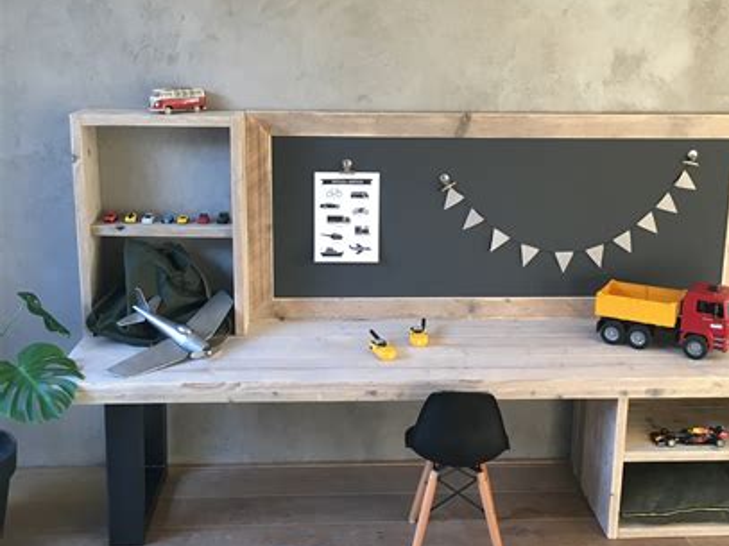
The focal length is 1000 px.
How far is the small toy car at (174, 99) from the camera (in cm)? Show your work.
Opposite edges: (148, 100), (207, 100)
Physical span ≈ 17.4 cm
Span in pixels = 207 - 148 = 59 px
Depth = focal length * physical span / span in pixels = 1000 * 17.4 / 59 = 294.9 cm
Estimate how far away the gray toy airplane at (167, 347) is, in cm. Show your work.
Opposite edges: (114, 376), (230, 295)
Physical span ≈ 40.4 cm
Span in pixels = sqrt((230 - 114)^2 + (376 - 295)^2) = 141 px
Depth = focal length * physical span / span in pixels = 1000 * 40.4 / 141 = 286.5 cm
